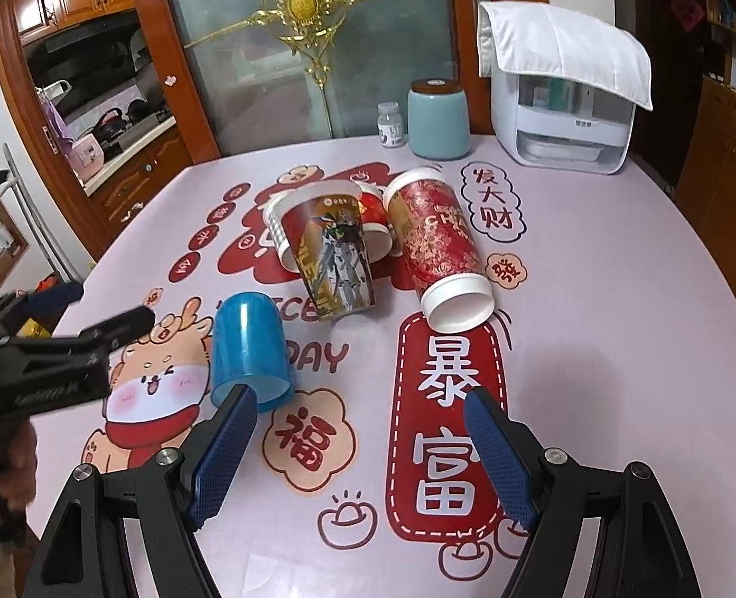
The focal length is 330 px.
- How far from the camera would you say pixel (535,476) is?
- It's roughly 6.7 centimetres from the lens.
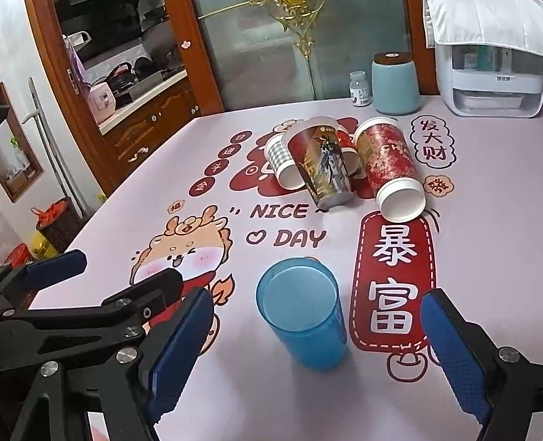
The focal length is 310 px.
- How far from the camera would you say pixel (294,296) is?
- It's roughly 23.7 centimetres from the lens.
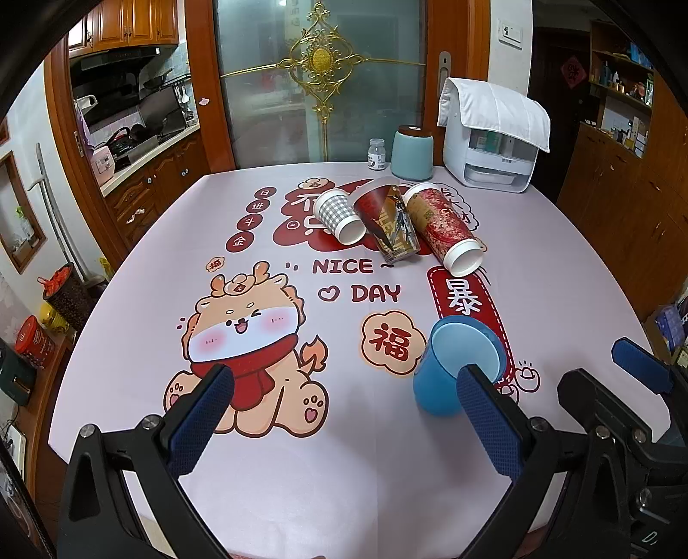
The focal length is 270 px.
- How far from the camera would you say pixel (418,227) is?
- It's roughly 43.0 centimetres from the lens.
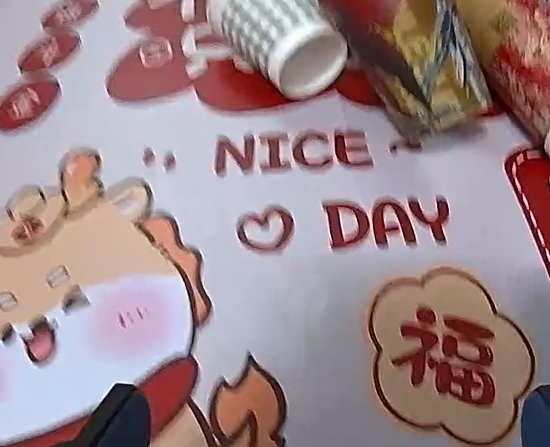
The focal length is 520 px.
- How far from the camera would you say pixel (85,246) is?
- It's roughly 26.6 centimetres from the lens.
